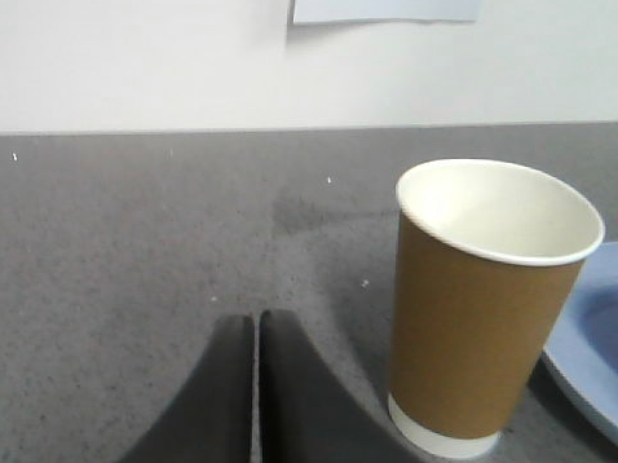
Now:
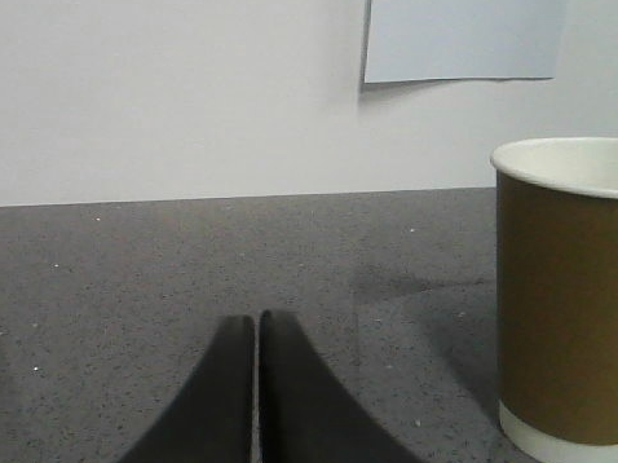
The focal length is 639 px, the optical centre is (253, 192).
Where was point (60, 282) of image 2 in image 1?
out of view
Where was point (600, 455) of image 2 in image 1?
[466, 445]
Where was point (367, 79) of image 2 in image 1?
[296, 18]
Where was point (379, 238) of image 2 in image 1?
[297, 189]
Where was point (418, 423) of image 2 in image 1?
hidden
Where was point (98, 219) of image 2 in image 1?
[15, 157]
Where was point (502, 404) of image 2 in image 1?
[391, 396]
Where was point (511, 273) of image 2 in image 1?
[406, 294]
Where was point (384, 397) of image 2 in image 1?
hidden
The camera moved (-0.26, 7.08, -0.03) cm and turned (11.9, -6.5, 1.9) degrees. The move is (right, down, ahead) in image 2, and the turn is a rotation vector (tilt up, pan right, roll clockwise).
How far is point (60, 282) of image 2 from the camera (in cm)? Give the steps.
Same point in image 1: out of view, so can't triangulate
Depth ≈ 45.5 cm
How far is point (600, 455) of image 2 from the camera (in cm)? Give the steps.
Same point in image 1: (466, 445)
Lens distortion: small
Without the rotation = (466, 445) rotated by (-11.9, 6.5, -1.9) degrees = (594, 623)
Shift in y = 623 − 455 = 168 px
Pixels from centre = 623 − 192 = 431 px
Depth = (focal length × move down − pixels from centre × move ahead) / shift = (639 × 7.08 − 431 × (-0.03)) / 168 = (4524.12 − (-12.93)) / 168 = 4537.05 / 168 = 27.0 cm
